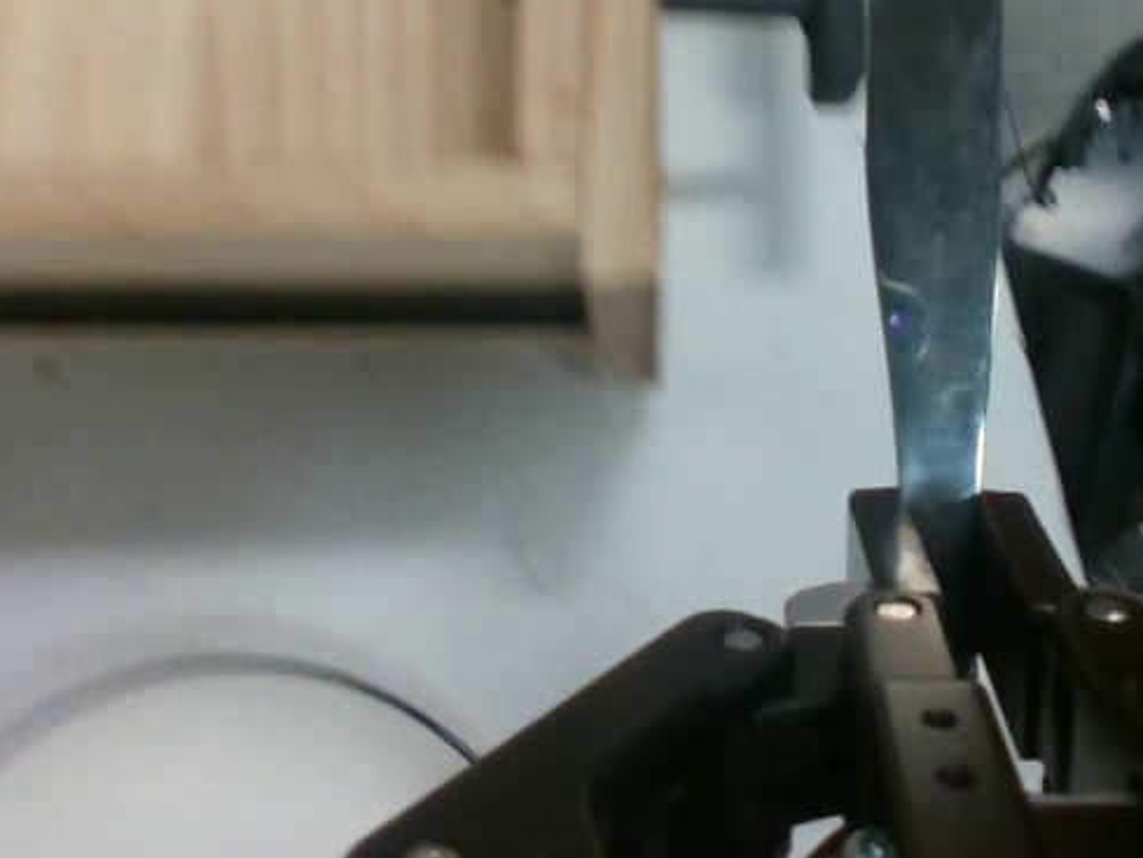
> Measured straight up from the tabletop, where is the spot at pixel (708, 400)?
Around 0.0 cm.
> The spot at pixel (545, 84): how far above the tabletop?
Around 10.0 cm.
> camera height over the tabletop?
Around 38.1 cm.
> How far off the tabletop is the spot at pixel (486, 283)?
Around 7.3 cm.
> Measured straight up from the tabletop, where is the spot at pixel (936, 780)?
Around 27.2 cm.
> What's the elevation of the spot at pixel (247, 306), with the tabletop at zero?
Around 6.1 cm.
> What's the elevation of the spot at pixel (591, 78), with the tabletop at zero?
Around 10.0 cm.
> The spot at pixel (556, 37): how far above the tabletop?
Around 10.0 cm.
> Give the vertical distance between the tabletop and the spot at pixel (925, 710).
Around 26.3 cm.
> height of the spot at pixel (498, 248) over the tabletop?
Around 9.3 cm.
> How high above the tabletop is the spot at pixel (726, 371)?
Around 0.0 cm.
